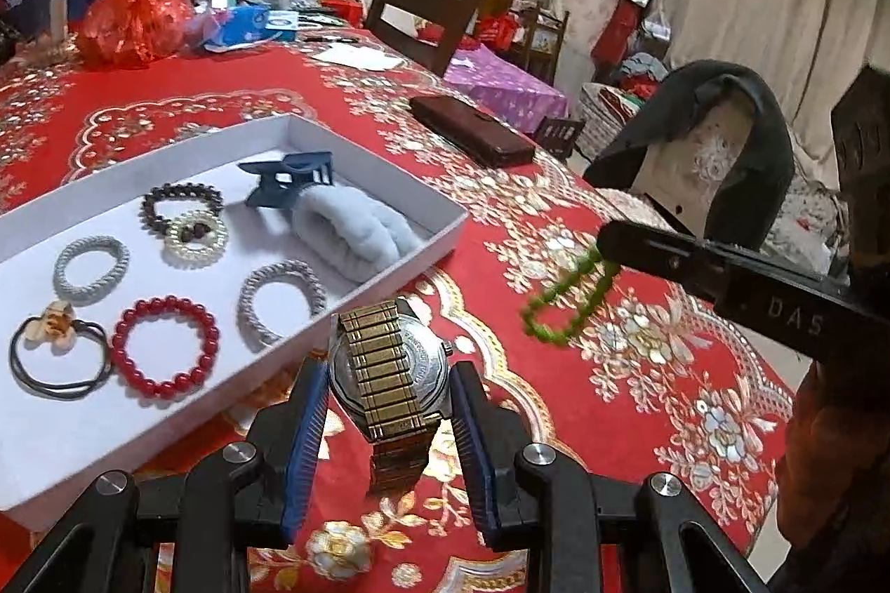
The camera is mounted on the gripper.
Operator: State which way the white tray @ (38,450) must move sideways for it to be horizontally centred in the photo.
Robot: right
Operator: To reach the gold-and-silver wristwatch, which is stationary, would the blue hair clip move closer to the camera or farther from the camera?
Robot: closer
Operator: Can you confirm whether the gold-and-silver wristwatch is wider than 5.1 cm?
Robot: No
Operator: Is the blue hair clip found to the left or right of the white tray @ (38,450) in this wrist-cam image?
Robot: right
Operator: The location of the gold-and-silver wristwatch @ (389,370): how do I move the white tray @ (38,450) there, using the camera's left/right, up/down and forward/back? [centimeters] Round it. Positive means right and up and forward.
Robot: [17, 6, -3]
Operator: Compared with the blue hair clip, is the gold-and-silver wristwatch down or up in the picture?
Robot: down
